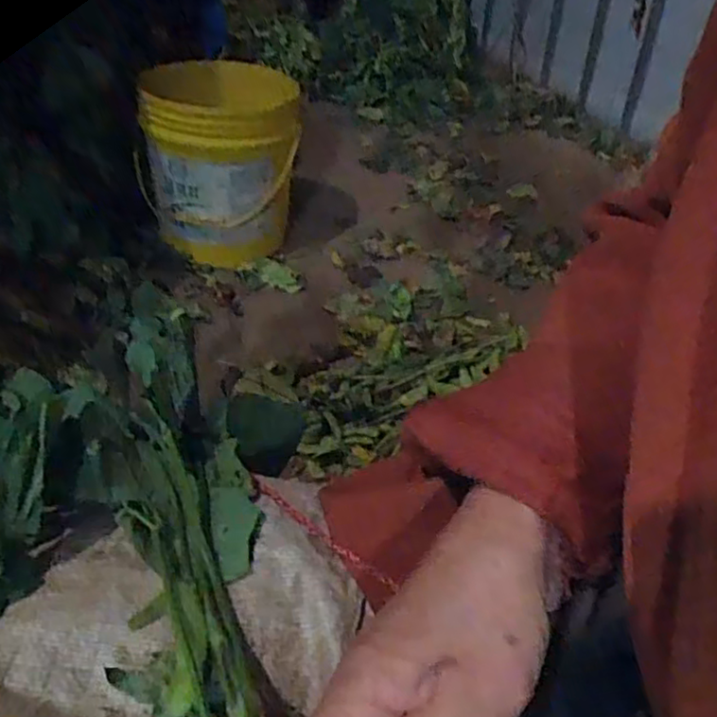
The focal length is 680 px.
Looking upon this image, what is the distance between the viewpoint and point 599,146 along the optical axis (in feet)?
5.21

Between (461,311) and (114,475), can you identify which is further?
(461,311)

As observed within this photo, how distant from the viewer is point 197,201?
1.10 metres

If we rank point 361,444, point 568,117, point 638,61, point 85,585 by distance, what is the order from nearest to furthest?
point 85,585, point 361,444, point 638,61, point 568,117

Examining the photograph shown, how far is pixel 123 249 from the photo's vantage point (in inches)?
43.63

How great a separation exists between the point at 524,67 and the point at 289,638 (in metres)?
2.04

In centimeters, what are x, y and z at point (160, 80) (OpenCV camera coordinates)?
(-33.5, -47.0, 115.8)

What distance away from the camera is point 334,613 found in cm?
30.0

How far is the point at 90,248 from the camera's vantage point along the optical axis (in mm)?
1088

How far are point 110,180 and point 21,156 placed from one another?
0.637 feet

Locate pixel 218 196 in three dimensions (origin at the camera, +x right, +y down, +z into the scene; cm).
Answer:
(-22.2, -25.8, 109.0)

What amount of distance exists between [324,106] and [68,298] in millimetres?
1058

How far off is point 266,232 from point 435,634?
38.74 inches

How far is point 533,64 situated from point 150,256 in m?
1.39

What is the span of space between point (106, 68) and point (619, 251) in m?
0.93

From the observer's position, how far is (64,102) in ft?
3.23

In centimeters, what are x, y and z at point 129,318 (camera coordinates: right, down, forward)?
(-34.7, -6.1, 103.5)

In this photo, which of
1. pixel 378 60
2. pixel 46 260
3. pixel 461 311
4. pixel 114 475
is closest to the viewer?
pixel 114 475

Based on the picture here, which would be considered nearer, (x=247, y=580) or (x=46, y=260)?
(x=247, y=580)

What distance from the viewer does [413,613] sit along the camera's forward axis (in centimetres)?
23.0

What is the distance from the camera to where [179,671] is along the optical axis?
269 millimetres

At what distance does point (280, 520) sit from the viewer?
1.110 ft

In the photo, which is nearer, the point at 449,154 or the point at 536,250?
the point at 536,250
